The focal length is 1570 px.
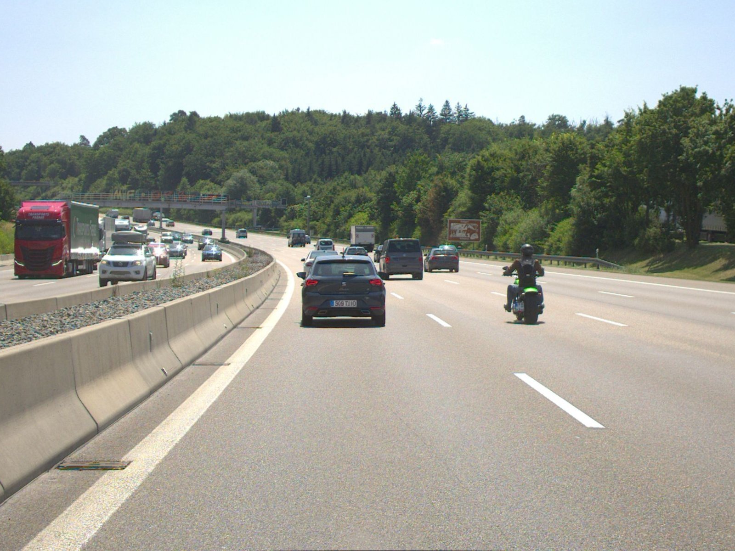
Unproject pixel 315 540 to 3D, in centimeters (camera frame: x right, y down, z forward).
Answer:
(-28, 141, 840)

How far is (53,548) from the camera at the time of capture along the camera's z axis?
8.17m

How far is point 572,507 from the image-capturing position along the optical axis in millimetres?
9445

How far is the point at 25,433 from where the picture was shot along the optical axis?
10453 millimetres

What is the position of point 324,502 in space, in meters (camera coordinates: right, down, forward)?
(-0.27, 1.39, 9.72)

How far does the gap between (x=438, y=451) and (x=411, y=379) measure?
6.77 meters

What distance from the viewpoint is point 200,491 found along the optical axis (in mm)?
10084

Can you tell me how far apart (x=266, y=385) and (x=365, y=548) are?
32.5 feet

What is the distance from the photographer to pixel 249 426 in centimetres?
1398

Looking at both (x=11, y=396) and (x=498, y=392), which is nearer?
(x=11, y=396)

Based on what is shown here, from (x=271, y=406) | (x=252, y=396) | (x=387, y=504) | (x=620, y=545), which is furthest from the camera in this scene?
(x=252, y=396)

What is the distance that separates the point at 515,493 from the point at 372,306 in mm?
19477

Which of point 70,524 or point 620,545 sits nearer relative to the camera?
point 620,545

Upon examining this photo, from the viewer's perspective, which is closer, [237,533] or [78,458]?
[237,533]

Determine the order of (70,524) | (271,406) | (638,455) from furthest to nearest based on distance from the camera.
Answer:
1. (271,406)
2. (638,455)
3. (70,524)

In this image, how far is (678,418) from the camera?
14.5 metres

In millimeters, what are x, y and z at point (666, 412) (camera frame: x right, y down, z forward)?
(2888, 1314, 15208)

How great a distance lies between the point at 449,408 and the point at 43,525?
7.10 meters

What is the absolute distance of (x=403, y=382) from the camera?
60.3 feet

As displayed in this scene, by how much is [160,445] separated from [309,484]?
7.97 ft

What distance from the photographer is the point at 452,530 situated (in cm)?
871

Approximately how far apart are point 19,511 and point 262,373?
10508 millimetres

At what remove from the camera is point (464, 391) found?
17.2 meters
